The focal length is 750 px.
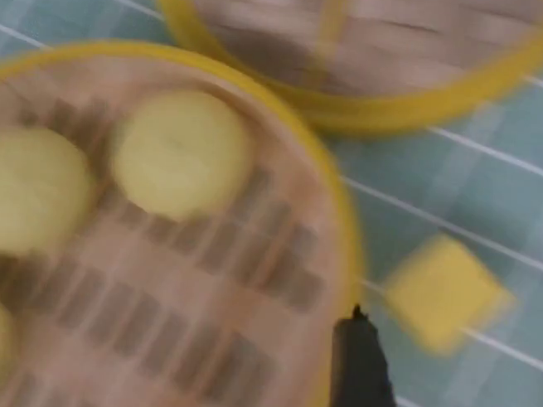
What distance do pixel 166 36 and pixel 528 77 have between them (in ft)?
0.53

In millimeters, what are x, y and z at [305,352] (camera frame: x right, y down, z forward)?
(12, 55, 279)

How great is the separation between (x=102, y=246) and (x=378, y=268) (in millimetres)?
117

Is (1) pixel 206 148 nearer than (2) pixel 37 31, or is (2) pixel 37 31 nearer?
(1) pixel 206 148

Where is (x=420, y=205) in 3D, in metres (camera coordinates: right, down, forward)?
(0.064, 0.001, 0.331)

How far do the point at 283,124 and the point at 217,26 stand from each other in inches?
2.73

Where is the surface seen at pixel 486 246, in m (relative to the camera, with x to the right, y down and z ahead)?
(0.090, 0.018, 0.326)

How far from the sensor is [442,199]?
331 mm

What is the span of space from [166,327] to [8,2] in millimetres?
191

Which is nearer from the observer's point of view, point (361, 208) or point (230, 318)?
point (230, 318)

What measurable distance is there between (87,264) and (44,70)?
0.256 feet

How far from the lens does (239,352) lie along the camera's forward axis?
0.28m

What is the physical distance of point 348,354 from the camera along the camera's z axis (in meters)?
0.10

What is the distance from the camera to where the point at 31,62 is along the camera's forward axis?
284 mm

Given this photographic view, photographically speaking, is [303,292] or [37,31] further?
[37,31]

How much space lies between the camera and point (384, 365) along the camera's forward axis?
0.10 m

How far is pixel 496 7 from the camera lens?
0.30m

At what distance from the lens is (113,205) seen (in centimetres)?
30.2

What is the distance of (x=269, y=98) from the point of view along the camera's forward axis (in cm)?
28.4

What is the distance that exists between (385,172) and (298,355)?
9.8cm

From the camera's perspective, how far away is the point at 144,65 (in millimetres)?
285
